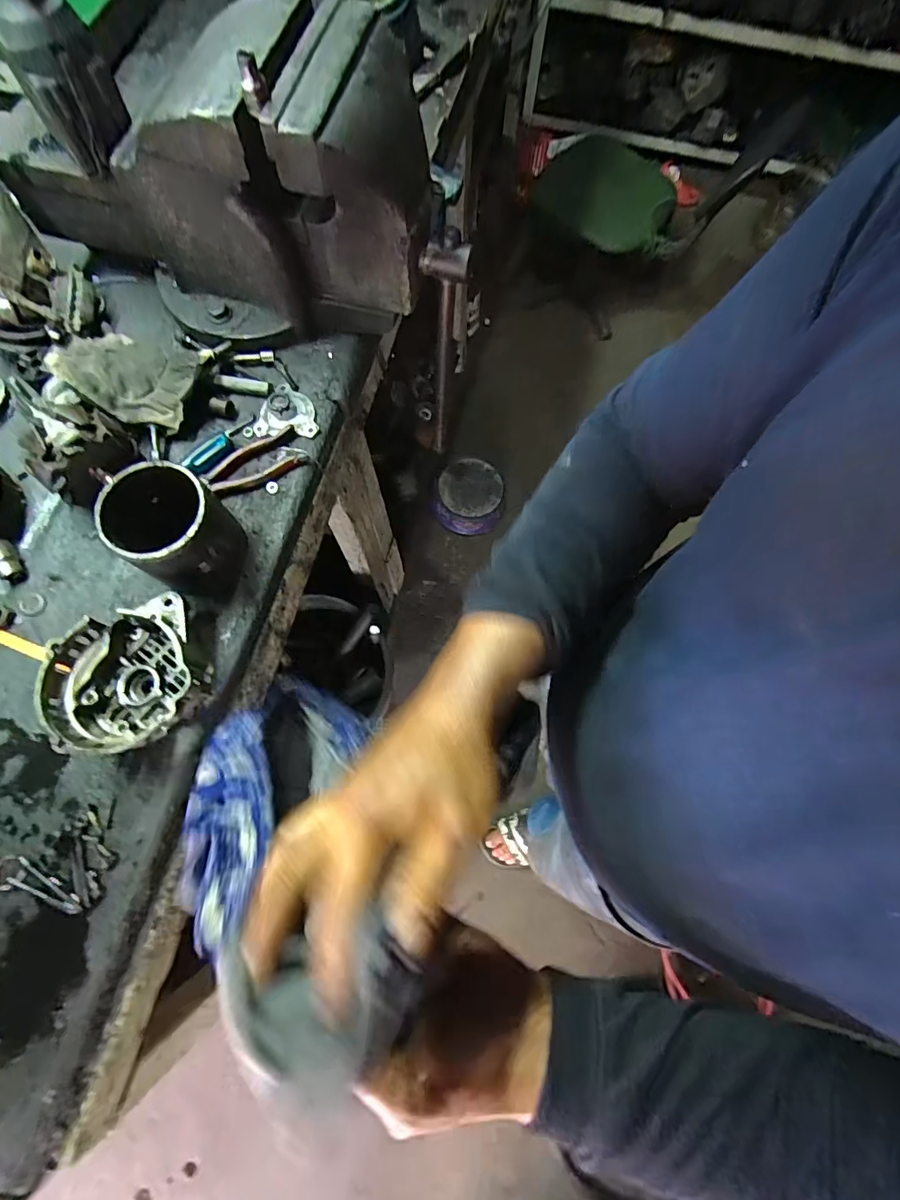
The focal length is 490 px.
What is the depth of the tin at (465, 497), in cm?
148.8
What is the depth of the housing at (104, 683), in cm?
51.9
